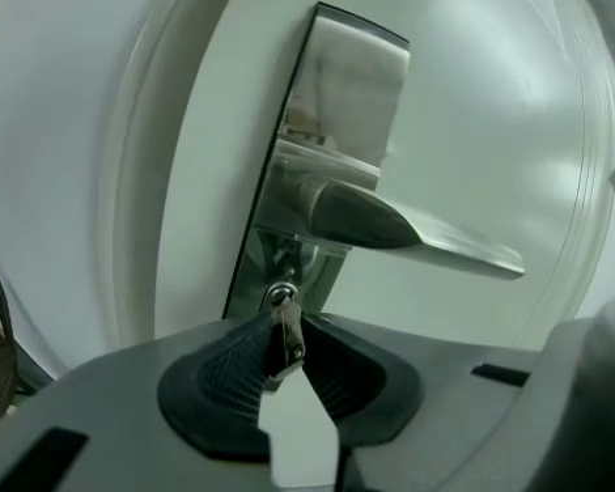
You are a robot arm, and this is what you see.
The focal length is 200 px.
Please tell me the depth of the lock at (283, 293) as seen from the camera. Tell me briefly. Close to 14.1 cm.
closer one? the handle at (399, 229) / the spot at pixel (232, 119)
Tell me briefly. It's the handle at (399, 229).
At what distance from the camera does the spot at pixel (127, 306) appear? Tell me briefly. About 17.9 cm.
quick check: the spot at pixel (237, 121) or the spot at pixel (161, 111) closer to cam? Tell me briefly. Going with the spot at pixel (237, 121).
